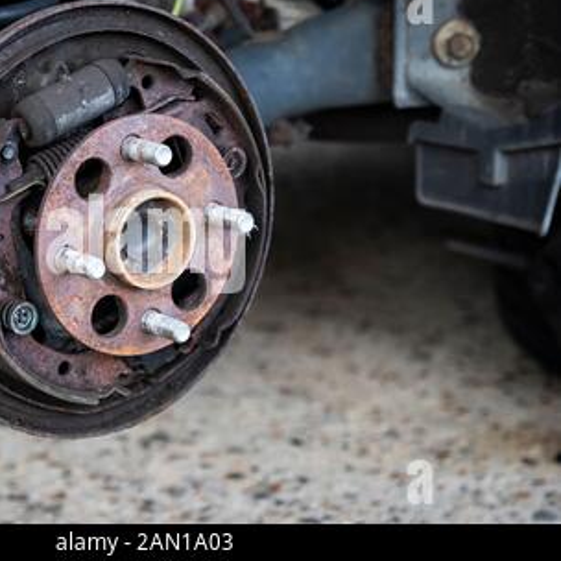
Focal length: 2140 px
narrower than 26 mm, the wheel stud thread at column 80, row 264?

Yes.

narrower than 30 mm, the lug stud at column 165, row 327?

Yes.

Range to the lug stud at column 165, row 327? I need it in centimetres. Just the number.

120.1

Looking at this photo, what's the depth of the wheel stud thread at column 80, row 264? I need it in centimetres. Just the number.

115.5

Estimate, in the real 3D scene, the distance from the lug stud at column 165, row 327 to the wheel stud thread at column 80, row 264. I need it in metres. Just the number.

0.074

